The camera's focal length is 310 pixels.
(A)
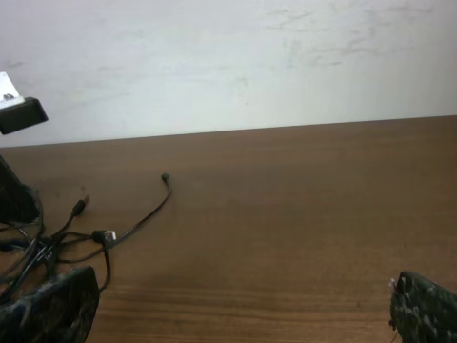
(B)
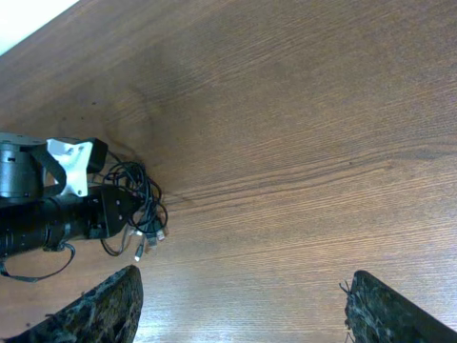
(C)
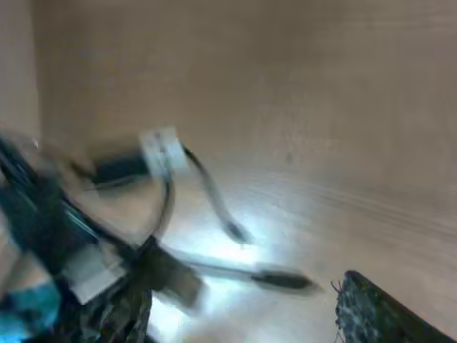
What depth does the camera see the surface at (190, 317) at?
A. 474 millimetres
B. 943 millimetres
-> A. 474 millimetres
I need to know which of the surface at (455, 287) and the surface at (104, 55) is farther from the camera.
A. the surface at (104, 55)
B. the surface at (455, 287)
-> A. the surface at (104, 55)
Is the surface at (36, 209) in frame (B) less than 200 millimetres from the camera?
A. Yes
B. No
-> B. No
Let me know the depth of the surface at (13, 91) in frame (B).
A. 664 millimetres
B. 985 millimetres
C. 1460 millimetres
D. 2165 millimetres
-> A. 664 millimetres
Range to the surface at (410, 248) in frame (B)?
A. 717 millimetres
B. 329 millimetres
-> B. 329 millimetres
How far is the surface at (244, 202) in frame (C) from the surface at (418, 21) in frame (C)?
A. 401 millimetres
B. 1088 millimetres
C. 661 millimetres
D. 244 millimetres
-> D. 244 millimetres
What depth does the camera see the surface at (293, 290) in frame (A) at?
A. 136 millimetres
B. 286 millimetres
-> B. 286 millimetres
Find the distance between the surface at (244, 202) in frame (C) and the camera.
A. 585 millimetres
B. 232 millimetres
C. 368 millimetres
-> C. 368 millimetres
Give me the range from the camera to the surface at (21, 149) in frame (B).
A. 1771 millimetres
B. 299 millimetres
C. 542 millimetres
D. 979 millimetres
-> B. 299 millimetres
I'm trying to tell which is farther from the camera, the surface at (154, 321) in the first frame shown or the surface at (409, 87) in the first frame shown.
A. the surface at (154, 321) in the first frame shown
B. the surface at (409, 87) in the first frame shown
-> B. the surface at (409, 87) in the first frame shown
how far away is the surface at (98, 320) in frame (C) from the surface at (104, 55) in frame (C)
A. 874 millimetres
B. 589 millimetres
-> B. 589 millimetres
